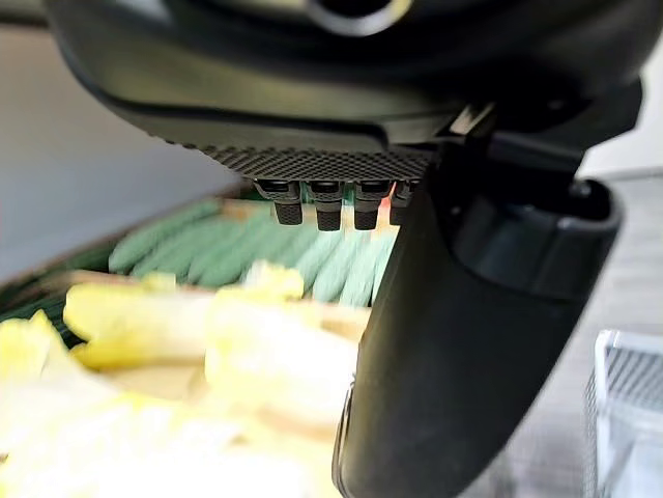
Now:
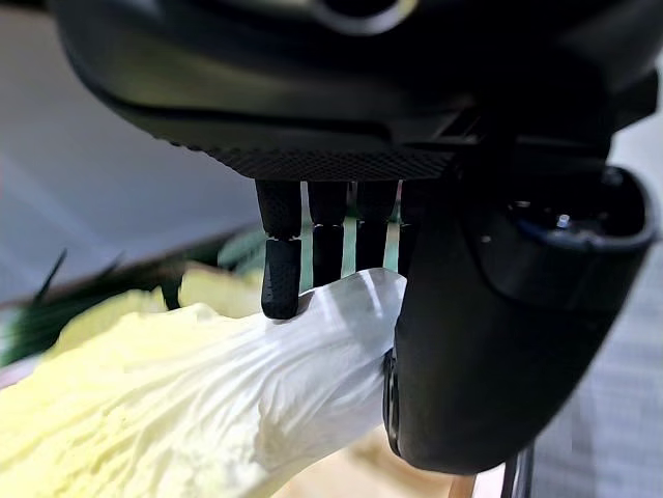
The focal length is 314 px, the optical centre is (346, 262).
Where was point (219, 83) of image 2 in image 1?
on the gripper
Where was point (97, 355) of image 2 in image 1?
out of view
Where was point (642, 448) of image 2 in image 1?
hidden
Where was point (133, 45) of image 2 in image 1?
on the gripper
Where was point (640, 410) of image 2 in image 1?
hidden
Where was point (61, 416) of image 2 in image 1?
out of view
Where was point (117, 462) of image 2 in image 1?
out of view
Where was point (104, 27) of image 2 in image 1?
on the gripper
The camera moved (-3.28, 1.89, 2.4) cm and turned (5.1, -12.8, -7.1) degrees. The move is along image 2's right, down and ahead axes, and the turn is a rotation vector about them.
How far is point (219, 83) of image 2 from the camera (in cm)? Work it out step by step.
Same point in image 1: it moves with the camera, so can't triangulate
Depth by eye ≈ 4.7 cm
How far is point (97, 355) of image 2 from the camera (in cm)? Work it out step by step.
Same point in image 1: out of view, so can't triangulate
Depth by eye ≈ 13.9 cm
